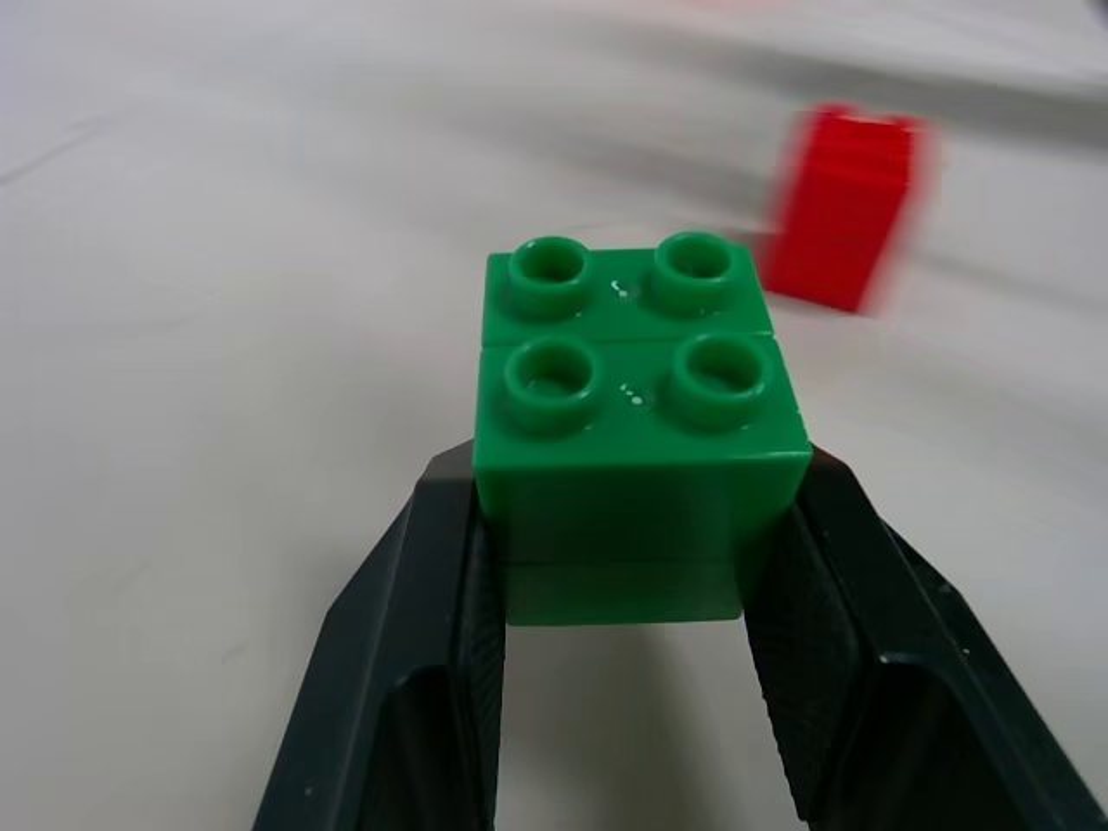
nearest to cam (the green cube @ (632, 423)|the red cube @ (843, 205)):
The green cube.
